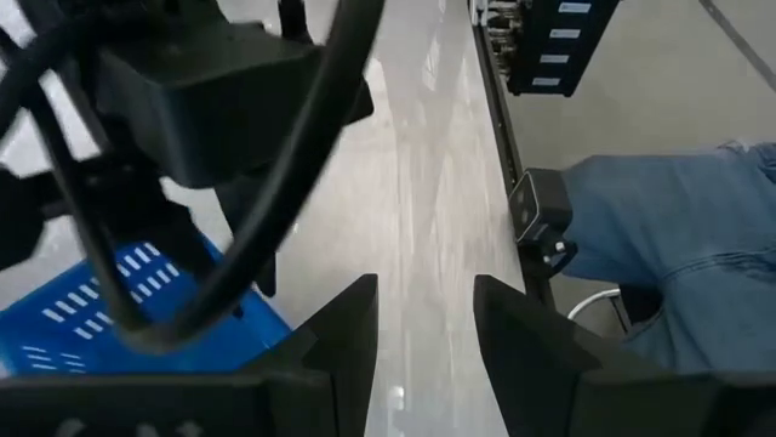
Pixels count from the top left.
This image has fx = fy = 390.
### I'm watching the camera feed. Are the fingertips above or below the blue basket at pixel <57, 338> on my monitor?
above

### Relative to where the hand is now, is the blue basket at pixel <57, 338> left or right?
left

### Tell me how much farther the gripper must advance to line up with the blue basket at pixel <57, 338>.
10.4 cm

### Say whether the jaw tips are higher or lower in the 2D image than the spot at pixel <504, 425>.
higher

